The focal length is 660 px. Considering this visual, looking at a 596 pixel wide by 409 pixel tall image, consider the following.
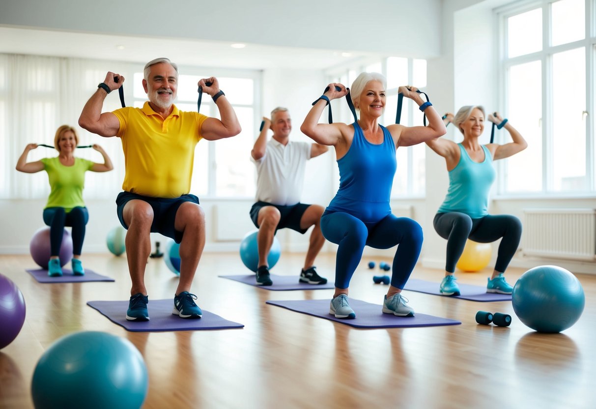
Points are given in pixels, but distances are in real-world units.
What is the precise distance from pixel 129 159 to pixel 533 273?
6.12 feet

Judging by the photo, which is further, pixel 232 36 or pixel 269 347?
pixel 232 36

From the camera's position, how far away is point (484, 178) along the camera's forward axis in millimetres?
4238

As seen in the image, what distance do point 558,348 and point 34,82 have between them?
756 centimetres

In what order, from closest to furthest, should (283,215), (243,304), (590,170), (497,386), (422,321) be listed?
(497,386) < (422,321) < (243,304) < (283,215) < (590,170)

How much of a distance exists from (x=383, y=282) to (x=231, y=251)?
4.39 meters

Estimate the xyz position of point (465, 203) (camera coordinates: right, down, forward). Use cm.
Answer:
(106, 0, 419)

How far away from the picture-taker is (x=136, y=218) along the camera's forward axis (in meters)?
2.89

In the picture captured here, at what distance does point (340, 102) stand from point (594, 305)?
5874 mm

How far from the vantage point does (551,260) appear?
5902 millimetres

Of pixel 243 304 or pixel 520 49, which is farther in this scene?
pixel 520 49

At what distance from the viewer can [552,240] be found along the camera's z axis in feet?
18.9

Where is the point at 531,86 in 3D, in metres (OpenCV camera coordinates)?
(2.23, -1.13, 6.31)

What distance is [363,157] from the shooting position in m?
3.14

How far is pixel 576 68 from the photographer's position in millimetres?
5867

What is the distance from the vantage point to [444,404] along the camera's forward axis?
170cm

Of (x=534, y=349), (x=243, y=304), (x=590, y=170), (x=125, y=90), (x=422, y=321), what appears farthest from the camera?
(x=125, y=90)

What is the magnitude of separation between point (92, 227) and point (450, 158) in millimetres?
5705

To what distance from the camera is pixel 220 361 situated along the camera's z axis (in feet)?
7.27

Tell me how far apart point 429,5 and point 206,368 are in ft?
17.2

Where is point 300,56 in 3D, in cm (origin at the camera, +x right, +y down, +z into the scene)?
(4, -182, 810)

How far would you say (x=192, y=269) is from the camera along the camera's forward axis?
10.1 ft

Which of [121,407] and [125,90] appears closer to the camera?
[121,407]
